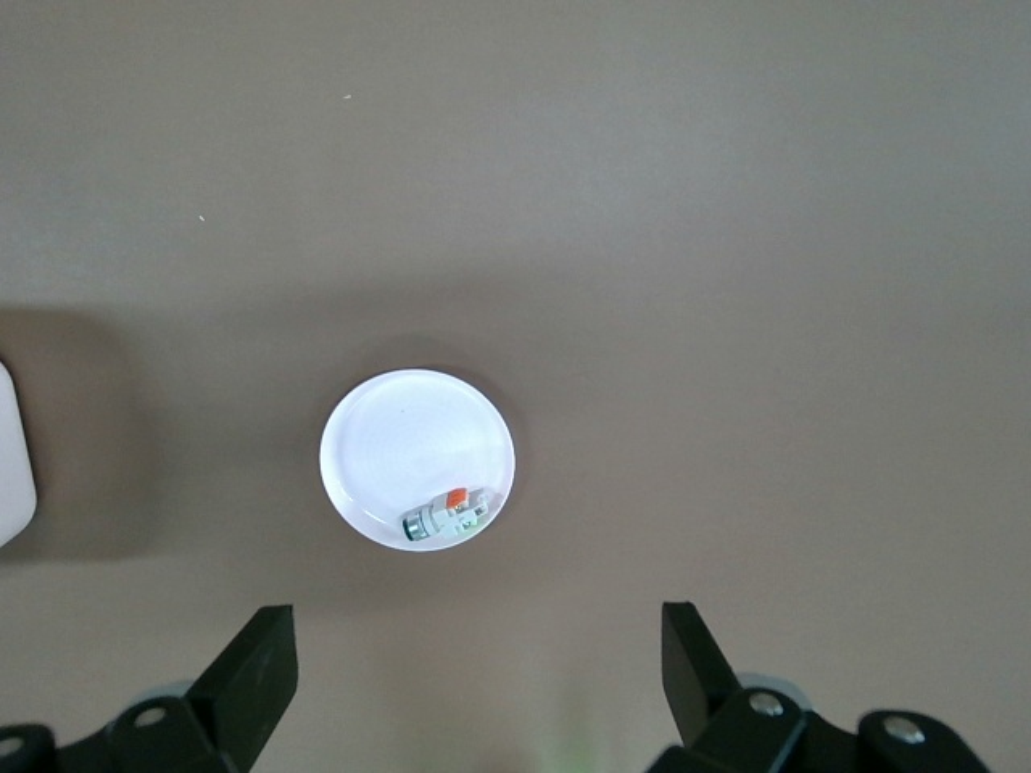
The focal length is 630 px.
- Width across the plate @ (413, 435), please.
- 0.184 m.
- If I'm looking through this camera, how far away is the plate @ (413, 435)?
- 0.601 m.
